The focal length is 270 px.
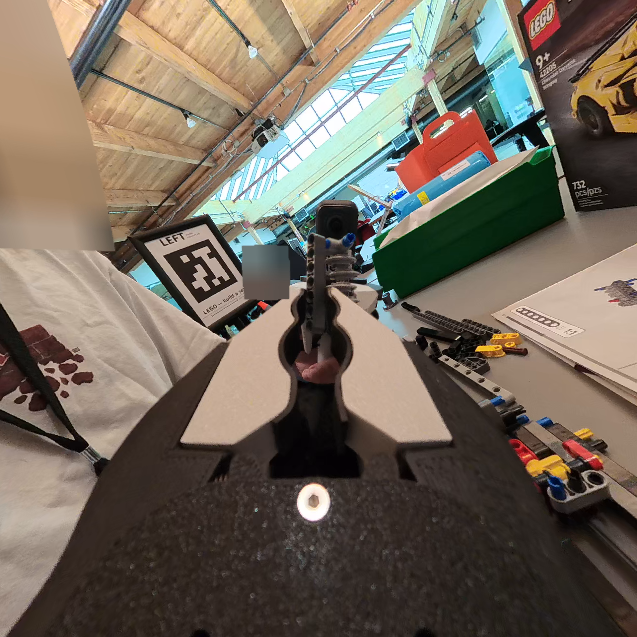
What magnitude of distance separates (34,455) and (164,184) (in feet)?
19.64

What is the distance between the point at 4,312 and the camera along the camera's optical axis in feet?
0.75

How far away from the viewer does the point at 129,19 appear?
2.36m

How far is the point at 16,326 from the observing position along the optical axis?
24.2 cm

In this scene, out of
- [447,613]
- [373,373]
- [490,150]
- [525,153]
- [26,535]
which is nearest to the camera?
[447,613]

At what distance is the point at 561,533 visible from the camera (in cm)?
12.2

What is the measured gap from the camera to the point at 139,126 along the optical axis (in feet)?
11.79

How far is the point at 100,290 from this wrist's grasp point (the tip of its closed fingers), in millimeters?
328

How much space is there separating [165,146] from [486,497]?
5251mm

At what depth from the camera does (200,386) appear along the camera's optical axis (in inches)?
3.08

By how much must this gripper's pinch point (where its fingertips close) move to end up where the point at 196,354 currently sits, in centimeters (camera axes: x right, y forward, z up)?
(-18.8, 26.1, -7.0)

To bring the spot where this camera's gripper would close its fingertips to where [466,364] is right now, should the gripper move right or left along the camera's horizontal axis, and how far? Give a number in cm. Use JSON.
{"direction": "right", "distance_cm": 13.5}

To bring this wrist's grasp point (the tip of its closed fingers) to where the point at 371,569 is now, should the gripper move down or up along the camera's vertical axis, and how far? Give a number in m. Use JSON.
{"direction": "down", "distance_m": 0.054}

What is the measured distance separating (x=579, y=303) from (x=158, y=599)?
0.32 meters

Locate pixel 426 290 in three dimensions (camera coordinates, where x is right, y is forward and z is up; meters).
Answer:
(0.187, 0.461, 0.048)

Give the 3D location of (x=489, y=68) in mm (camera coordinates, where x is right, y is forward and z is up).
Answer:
(3169, 4962, 4647)

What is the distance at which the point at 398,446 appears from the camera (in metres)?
0.06

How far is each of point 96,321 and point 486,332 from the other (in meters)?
0.42

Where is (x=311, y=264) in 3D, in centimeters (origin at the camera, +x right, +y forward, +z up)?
(-0.4, 14.3, 2.9)

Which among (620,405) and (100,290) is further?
(100,290)

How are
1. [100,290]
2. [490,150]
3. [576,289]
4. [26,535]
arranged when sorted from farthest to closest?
[490,150] > [100,290] > [576,289] > [26,535]

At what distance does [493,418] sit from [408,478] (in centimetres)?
14.1

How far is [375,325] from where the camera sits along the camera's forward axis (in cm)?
10.3

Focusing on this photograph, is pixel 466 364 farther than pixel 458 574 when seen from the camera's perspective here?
Yes

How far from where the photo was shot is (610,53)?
26.4cm

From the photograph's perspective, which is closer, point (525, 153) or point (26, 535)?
point (26, 535)

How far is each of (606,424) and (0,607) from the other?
0.37 metres
